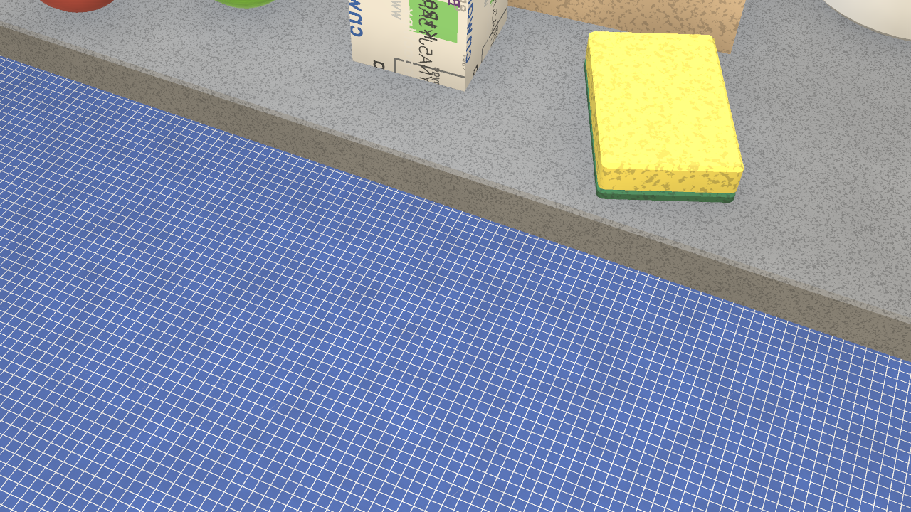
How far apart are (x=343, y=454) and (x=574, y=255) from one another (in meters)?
0.508

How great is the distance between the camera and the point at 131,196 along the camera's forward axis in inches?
68.15

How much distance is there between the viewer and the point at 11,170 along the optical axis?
1765 millimetres

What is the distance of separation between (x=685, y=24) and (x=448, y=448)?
3.066 feet

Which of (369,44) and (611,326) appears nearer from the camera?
(369,44)

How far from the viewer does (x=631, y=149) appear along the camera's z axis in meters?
0.517

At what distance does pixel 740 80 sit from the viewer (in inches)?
23.38

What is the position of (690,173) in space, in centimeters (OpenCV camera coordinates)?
(11.8, -4.1, 51.3)

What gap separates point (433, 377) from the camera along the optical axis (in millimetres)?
1509

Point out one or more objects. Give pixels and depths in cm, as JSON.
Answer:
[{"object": "sponge", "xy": [660, 118], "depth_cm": 53.3}]

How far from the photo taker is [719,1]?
585mm

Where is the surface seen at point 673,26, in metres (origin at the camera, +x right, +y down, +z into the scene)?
(0.130, -0.136, 0.608)

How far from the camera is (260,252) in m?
1.657

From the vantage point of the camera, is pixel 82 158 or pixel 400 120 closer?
pixel 400 120

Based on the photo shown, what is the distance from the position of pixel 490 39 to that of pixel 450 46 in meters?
0.049

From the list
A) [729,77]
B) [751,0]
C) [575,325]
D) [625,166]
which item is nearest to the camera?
[625,166]

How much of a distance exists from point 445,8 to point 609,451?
1.005 meters

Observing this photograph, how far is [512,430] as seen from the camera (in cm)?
145.4
